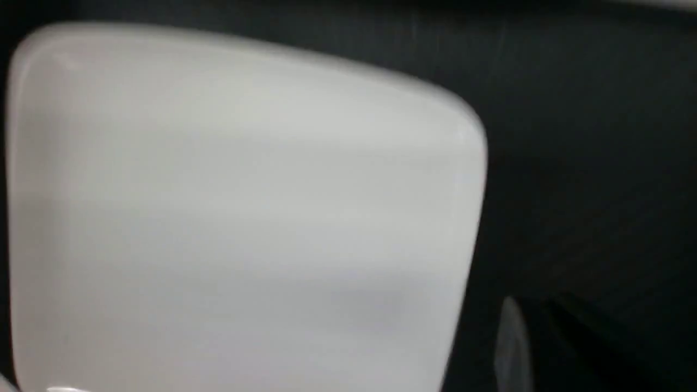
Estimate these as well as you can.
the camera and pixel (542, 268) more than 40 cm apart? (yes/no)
No.

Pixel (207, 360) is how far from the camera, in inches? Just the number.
11.9

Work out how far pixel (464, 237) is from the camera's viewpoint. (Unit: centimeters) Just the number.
26.6

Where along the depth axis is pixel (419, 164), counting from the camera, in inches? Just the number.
10.1

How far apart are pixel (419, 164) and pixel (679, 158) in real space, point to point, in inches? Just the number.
5.0

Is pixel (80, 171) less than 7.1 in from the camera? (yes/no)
No.

